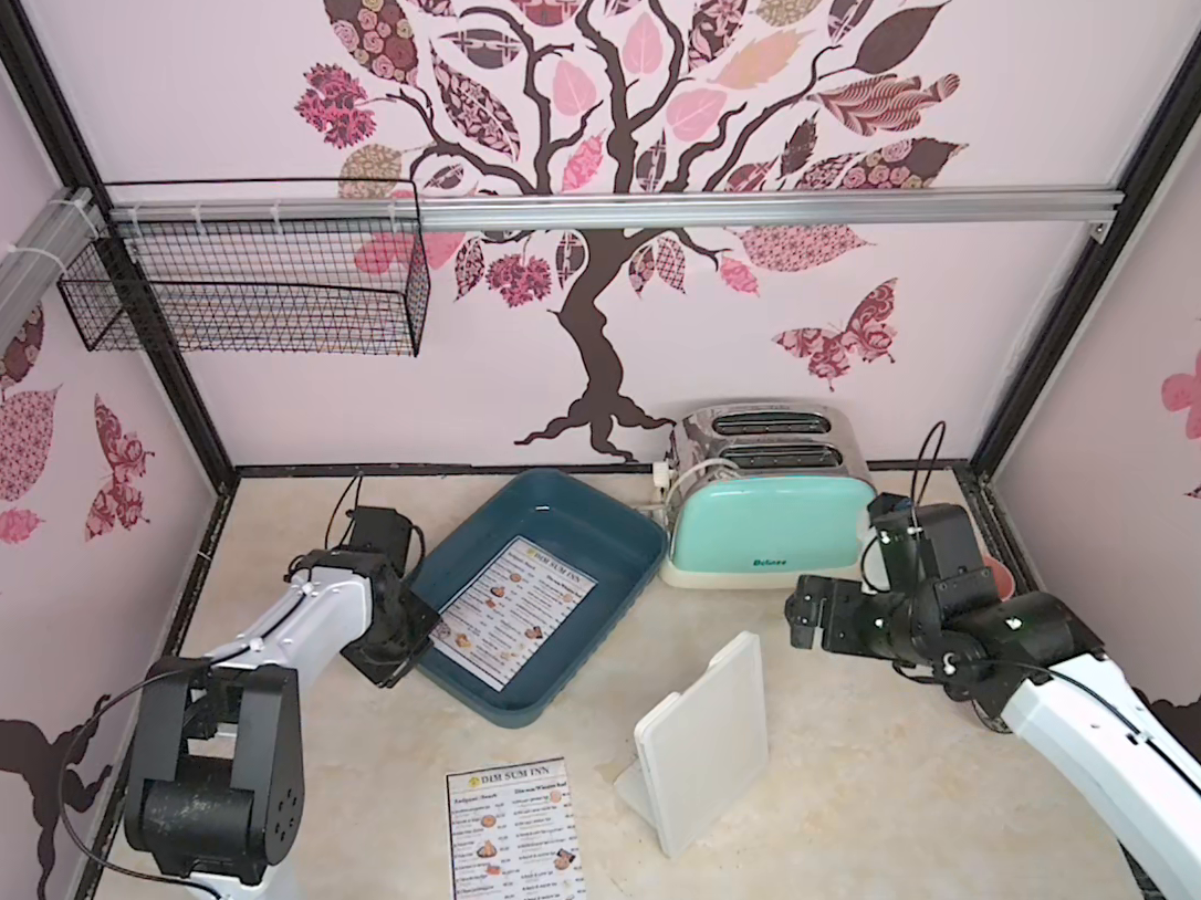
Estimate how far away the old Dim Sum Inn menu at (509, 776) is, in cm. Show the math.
Endpoints: (447, 771), (571, 782)
Real size ≈ 14.3 cm
Size in the image = √((571 - 447)² + (782 - 771)²) = 124 px
Focal length ≈ 800 px
Depth = focal length · real size / size in the image = 800 · 14.3 / 124 = 92.3 cm
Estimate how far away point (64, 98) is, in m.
0.84
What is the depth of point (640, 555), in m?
1.11
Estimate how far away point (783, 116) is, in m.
0.89
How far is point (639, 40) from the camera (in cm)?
82.5
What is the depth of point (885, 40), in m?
0.83
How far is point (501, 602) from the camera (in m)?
1.07
